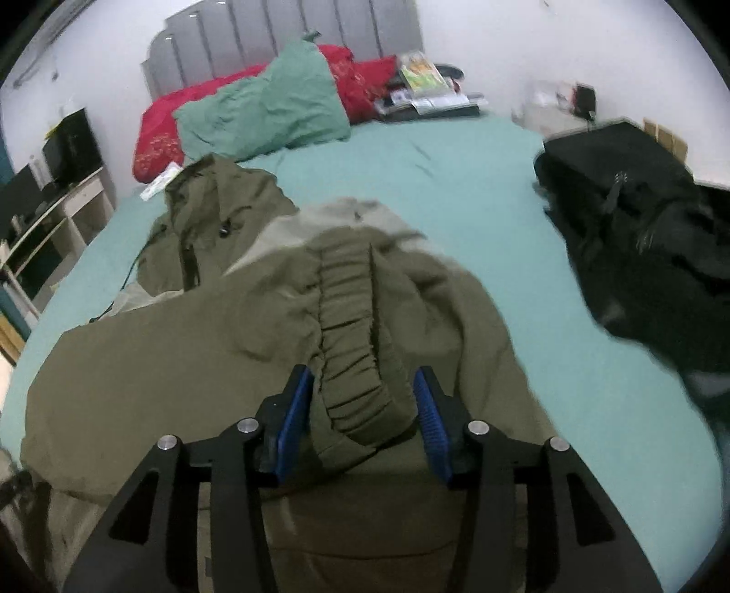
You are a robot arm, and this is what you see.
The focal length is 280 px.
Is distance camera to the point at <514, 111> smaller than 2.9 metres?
yes
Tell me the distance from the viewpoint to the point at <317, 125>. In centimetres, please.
The point at <317, 125> sits about 60.2 centimetres away.
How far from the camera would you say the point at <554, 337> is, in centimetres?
About 17.3 centimetres from the camera.
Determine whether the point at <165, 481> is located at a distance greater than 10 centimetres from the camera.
no
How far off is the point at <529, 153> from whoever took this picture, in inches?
It's roughly 17.4 inches from the lens.
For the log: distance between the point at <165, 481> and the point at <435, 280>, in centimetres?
The distance is about 17.3 centimetres.
